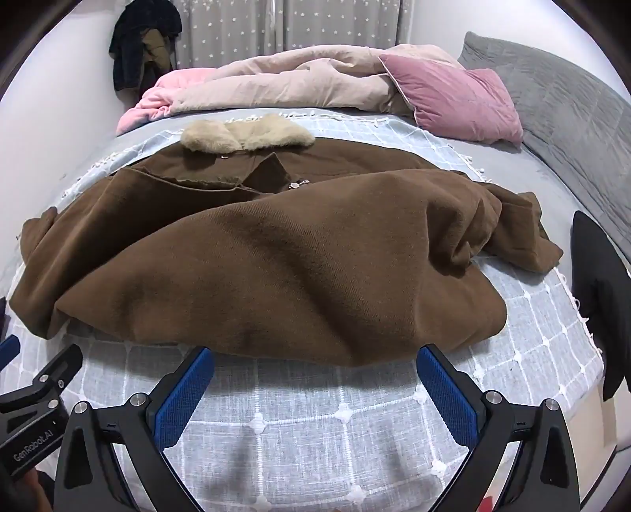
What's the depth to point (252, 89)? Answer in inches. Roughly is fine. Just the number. 25
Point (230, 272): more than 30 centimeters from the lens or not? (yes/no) No
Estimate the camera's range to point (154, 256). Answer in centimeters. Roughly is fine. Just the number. 13
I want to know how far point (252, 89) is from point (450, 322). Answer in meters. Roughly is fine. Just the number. 0.89
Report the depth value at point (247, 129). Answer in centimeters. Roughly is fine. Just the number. 42
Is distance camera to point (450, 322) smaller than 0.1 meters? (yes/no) No
